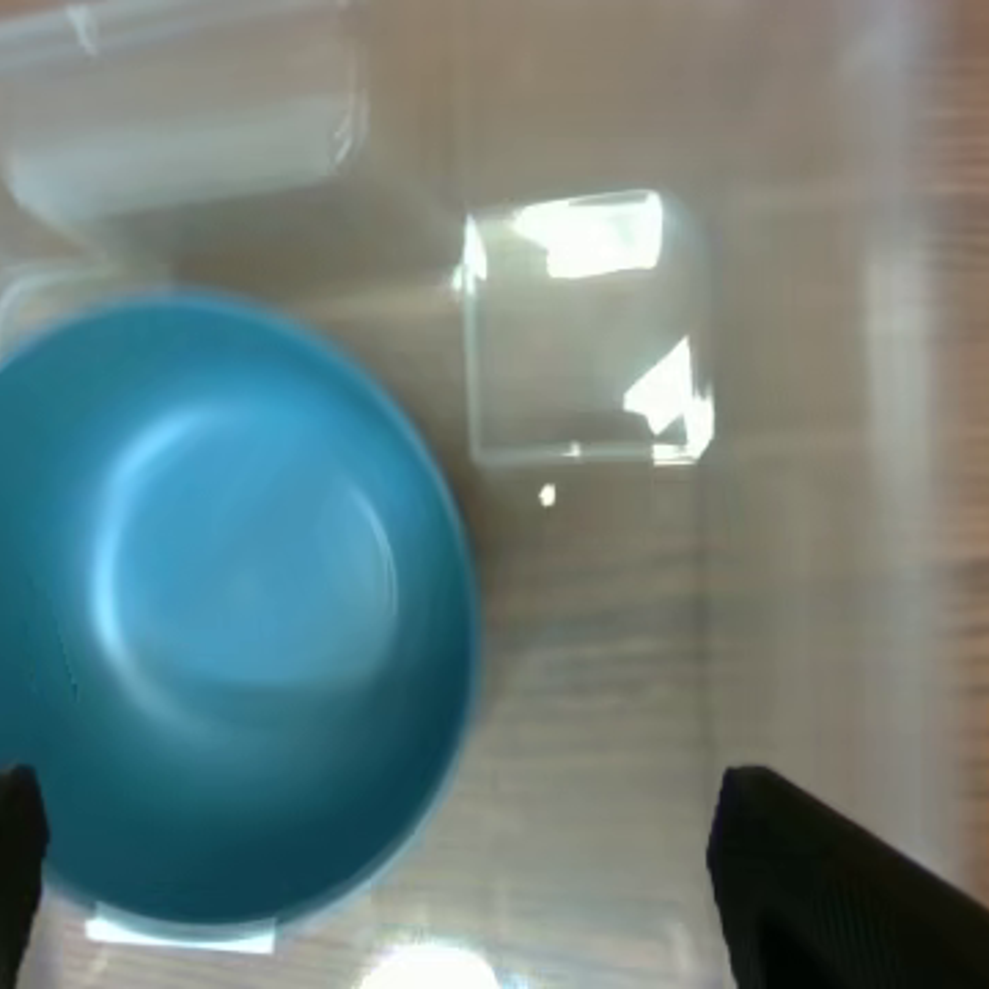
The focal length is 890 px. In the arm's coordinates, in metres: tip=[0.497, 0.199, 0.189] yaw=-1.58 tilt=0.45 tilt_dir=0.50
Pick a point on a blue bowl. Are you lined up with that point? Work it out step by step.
Blue bowl: pixel (190, 627)
Spot straight below the gripper: (507, 583)
Offset right in the picture ~ -0.101 m
Offset up in the picture ~ -0.017 m
Picture right, in the arm's axes = (cos(yaw), sin(yaw)) = (cos(-1.58), sin(-1.58)) = (-0.009, -1.000)
Picture up, in the arm's axes = (-sin(yaw), cos(yaw)) = (1.000, -0.009)
Move = offset right * picture right + offset up * picture up = -0.101 * (-0.009, -1.000) + (-0.017) * (1.000, -0.009) = (-0.016, 0.101) m
New position = tip + move = (0.497, 0.199) + (-0.016, 0.101) = (0.481, 0.300) m
Length of the move = sqrt((-0.016)**2 + 0.101**2) = 0.102 m
Lined up (within 0.02 m)? 0.102 >= 0.02, so no
